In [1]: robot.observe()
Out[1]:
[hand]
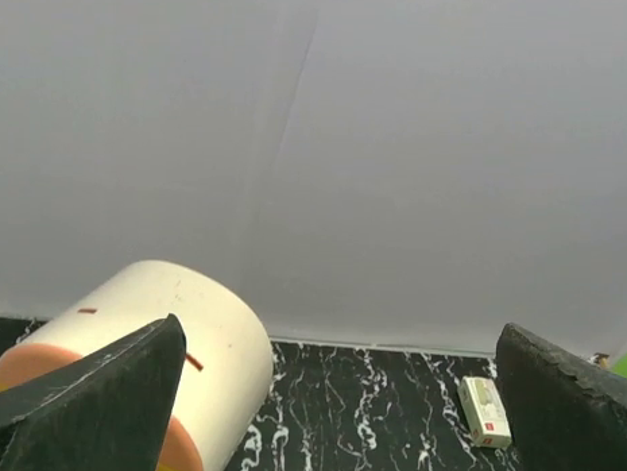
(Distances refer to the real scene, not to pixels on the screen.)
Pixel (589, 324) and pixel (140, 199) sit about 86.0 centimetres from each other.
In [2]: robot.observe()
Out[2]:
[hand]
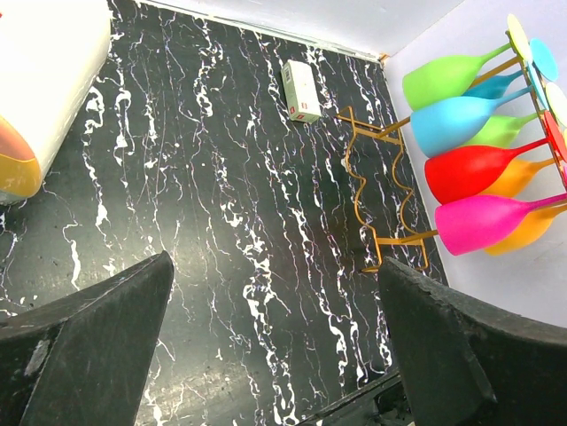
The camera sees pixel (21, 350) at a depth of 6.2 centimetres.
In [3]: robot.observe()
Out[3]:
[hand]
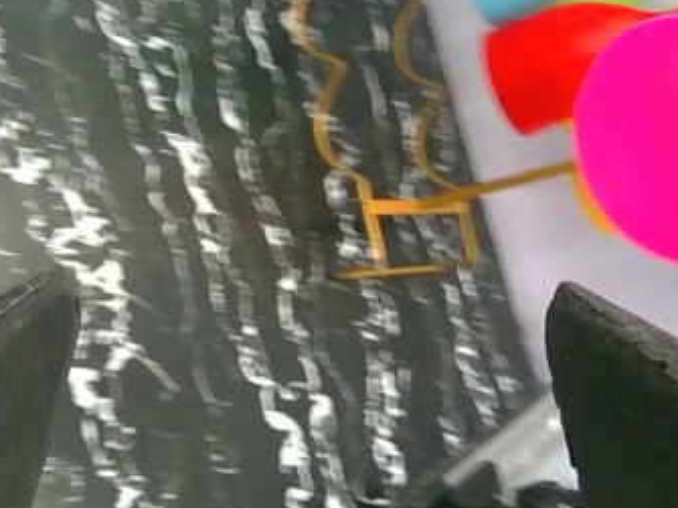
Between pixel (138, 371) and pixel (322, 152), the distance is 26.2 centimetres.
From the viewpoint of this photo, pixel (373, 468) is 66.1 centimetres away.
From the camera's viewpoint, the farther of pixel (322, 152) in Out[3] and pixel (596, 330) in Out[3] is pixel (322, 152) in Out[3].
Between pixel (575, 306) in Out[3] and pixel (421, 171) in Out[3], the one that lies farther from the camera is pixel (421, 171) in Out[3].
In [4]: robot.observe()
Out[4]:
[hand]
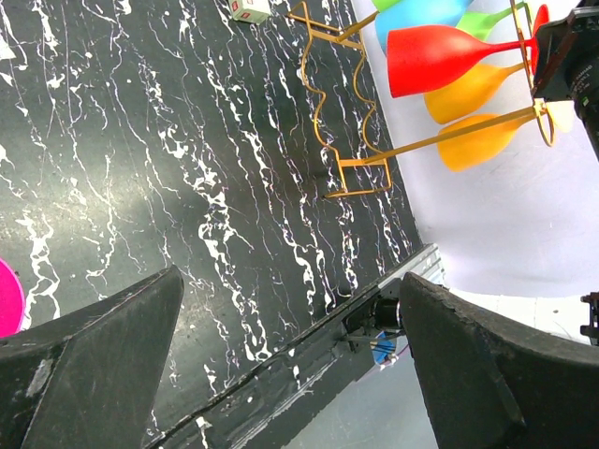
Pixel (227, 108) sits 54.3 centimetres from the camera.
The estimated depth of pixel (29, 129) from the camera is 37.2 centimetres.
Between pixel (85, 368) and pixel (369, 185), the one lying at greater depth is pixel (369, 185).
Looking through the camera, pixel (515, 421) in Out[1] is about 12.6 centimetres away.
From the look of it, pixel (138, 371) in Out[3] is 50.9 centimetres from the camera.
